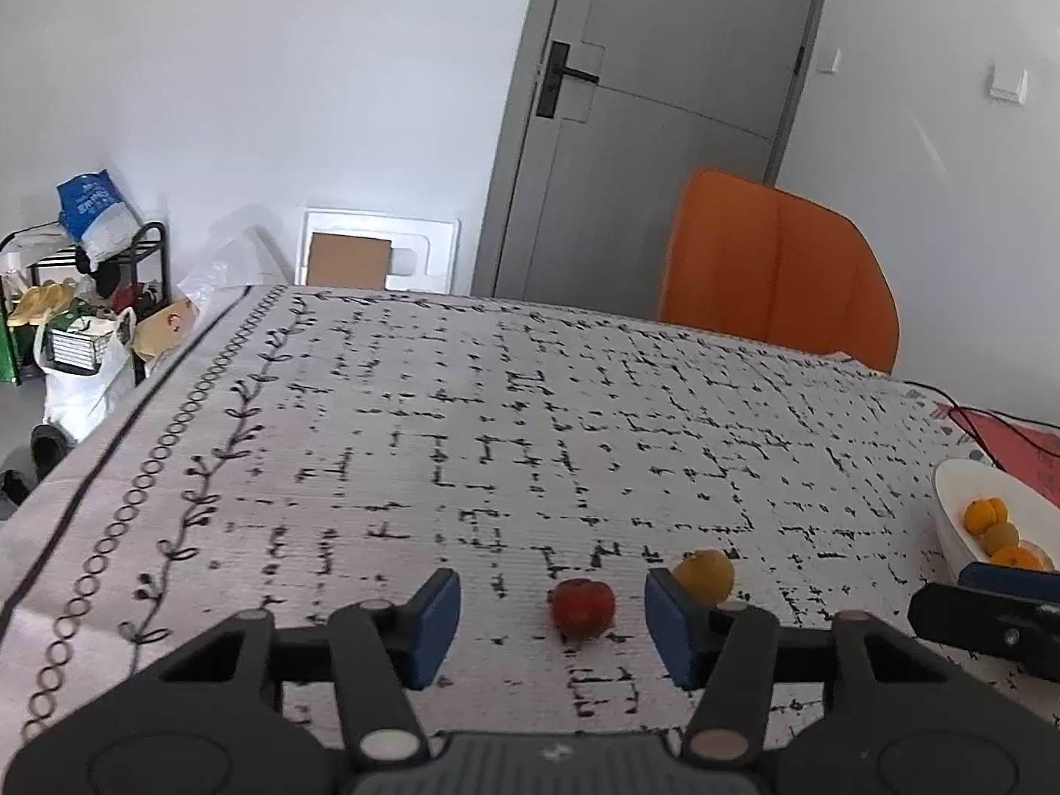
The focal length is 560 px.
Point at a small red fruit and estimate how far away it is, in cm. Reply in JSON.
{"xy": [581, 606], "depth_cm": 19.4}
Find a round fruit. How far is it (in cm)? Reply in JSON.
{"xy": [703, 576], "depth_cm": 21.4}
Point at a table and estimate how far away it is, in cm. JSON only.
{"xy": [486, 427], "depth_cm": 30.1}
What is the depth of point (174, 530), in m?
0.188
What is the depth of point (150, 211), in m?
1.289
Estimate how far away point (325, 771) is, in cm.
5.2
